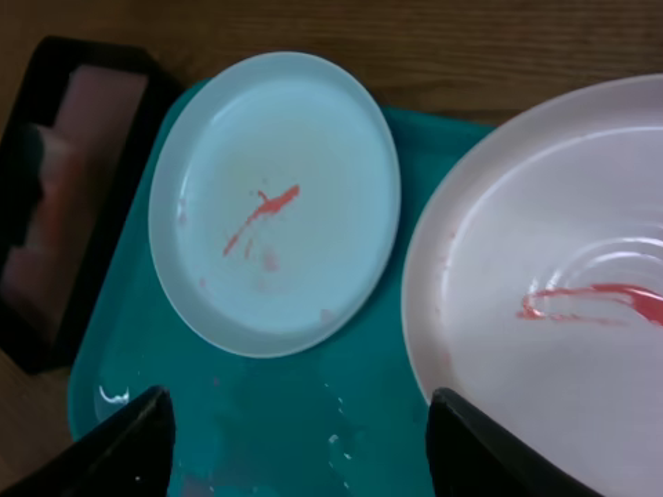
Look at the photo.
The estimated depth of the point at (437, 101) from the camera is 263 millimetres.
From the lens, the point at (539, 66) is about 241 millimetres away.
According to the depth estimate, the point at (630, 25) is 226 millimetres from the camera.
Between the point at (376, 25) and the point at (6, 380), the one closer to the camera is the point at (376, 25).
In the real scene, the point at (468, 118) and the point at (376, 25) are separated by 92 millimetres, point to point.
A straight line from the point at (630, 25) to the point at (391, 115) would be 120 millimetres long.
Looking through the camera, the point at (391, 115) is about 258 millimetres away.
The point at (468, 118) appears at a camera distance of 253 millimetres.
